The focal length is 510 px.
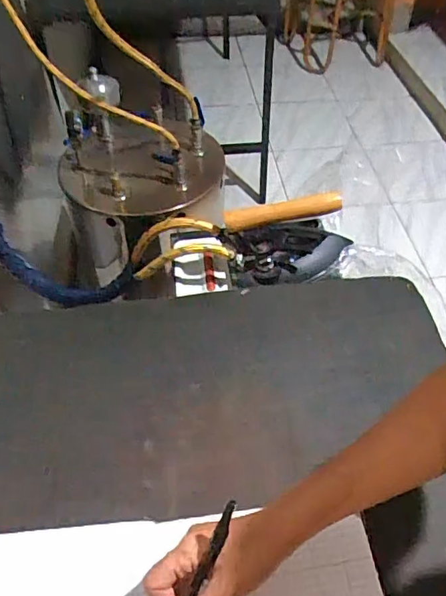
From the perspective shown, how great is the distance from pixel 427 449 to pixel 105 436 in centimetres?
34.2

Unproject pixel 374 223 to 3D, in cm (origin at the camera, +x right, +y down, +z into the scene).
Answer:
(55.9, -27.5, 185.4)

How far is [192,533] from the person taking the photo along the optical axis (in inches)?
17.02

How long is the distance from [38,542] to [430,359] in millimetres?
467

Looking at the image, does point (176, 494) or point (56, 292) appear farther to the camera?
point (56, 292)

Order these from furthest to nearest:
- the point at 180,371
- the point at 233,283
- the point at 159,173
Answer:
1. the point at 159,173
2. the point at 233,283
3. the point at 180,371

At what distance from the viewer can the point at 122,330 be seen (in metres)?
0.652

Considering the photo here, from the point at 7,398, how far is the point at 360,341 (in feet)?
1.407

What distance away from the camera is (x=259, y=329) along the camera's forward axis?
0.664 meters

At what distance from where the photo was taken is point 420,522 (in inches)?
20.65

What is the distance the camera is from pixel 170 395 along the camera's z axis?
0.611 meters

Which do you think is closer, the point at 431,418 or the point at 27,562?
the point at 431,418

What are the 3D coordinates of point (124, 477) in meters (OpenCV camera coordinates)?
(-0.103, 0.186, 0.555)

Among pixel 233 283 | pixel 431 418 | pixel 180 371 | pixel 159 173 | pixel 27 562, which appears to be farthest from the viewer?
pixel 159 173

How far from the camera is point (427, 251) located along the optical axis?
5.916 ft

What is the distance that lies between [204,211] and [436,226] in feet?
3.651

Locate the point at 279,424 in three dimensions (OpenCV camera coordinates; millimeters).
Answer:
(65, 143, 592)

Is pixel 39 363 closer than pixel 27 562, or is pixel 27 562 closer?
pixel 27 562

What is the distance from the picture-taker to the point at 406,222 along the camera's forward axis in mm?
1874

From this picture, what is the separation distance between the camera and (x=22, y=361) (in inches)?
25.03

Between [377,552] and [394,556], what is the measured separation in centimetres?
1.6

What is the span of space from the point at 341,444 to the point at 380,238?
136.3cm

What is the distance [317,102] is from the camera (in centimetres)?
232.0
